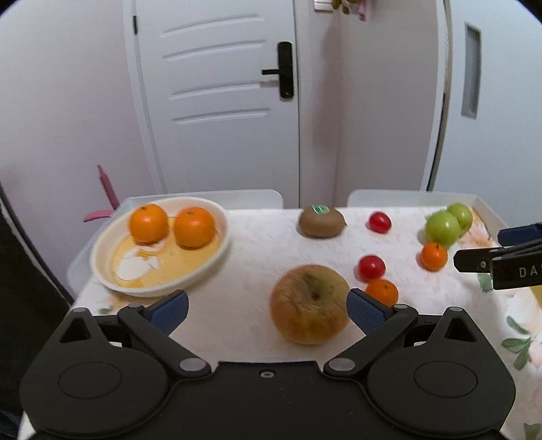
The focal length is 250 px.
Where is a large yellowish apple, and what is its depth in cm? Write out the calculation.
Position in the image: (310, 304)
Endpoints: (308, 345), (310, 264)
Span in the image = √((310 − 308)² + (345 − 264)²) = 81 px
Actual span ≈ 6.6 cm
Depth = focal length × actual span / span in the image = 250 × 6.6 / 81 = 20.4 cm
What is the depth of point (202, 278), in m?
0.29
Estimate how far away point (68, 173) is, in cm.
64.8
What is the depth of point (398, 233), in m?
0.34
